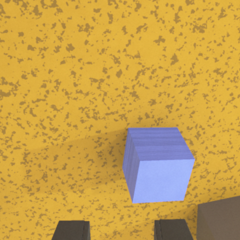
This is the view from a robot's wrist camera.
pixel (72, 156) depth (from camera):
254 mm
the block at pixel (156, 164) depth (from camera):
224 mm
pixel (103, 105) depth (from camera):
236 mm
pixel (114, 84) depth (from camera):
229 mm
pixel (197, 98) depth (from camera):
246 mm
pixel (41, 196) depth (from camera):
268 mm
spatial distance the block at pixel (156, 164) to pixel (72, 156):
63 mm
